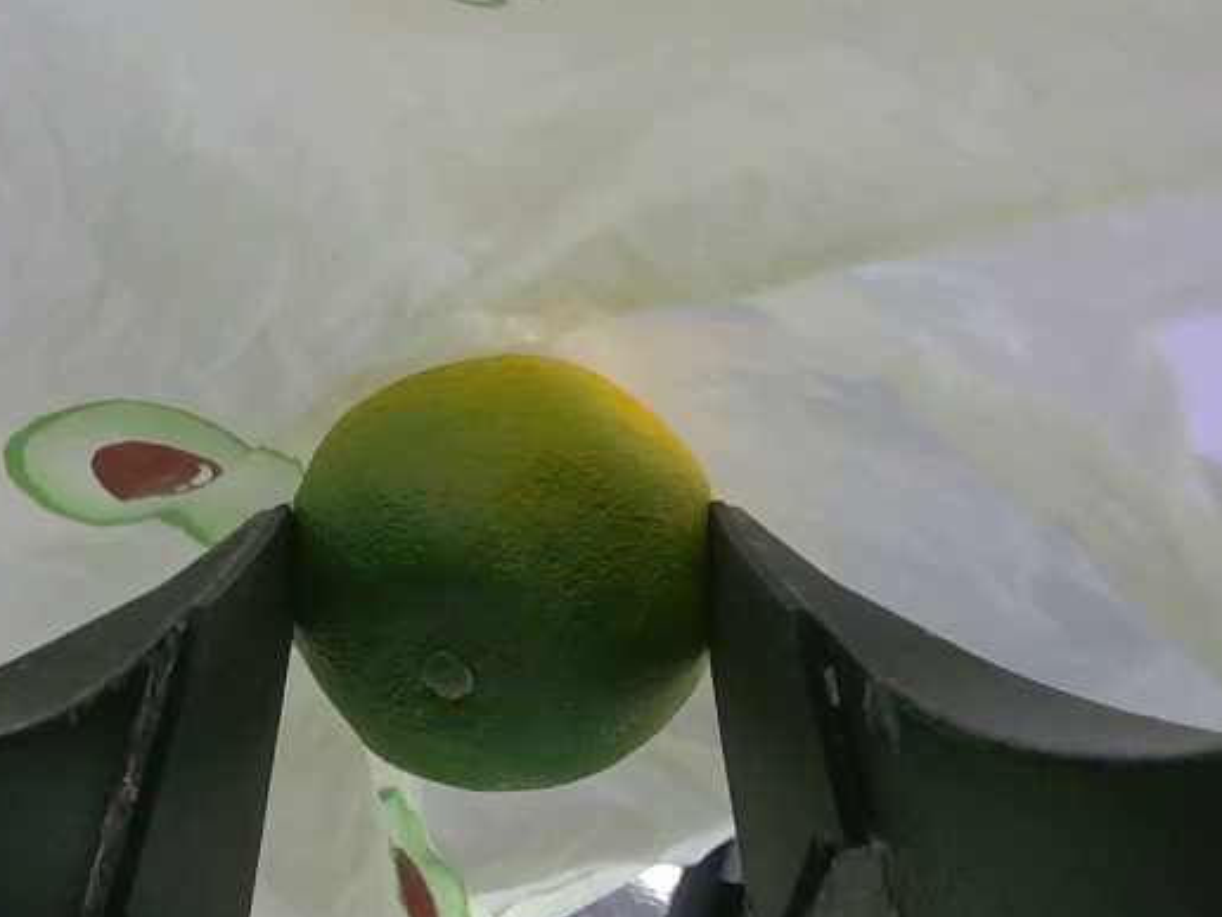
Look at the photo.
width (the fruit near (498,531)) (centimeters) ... 6
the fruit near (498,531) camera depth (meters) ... 0.13
